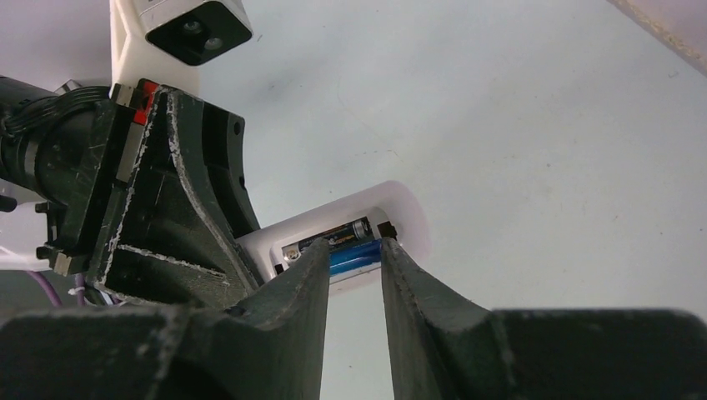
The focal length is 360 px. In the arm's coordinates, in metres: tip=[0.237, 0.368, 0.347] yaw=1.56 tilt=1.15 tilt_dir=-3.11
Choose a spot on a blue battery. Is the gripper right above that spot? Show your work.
Blue battery: at (347, 260)
Going straight down, the gripper lands at: (359, 248)
Gap right in the image ≈ -0.006 m
Gap up in the image ≈ -0.005 m
Image right, in the arm's axes = (cos(yaw), sin(yaw)) = (cos(1.56), sin(1.56)) = (0.011, 1.000)
Image up, in the arm's axes = (-sin(yaw), cos(yaw)) = (-1.000, 0.011)
Move = gap right × image right + gap up × image up = -0.006 × (0.011, 1.000) + (-0.005) × (-1.000, 0.011) = (0.005, -0.006) m
New position = tip + move = (0.237, 0.368) + (0.005, -0.006) = (0.242, 0.362) m
Length of the move = √(0.005² + (-0.006)²) = 0.008 m
Lined up (within 0.02 m)? 0.008 < 0.02, so yes
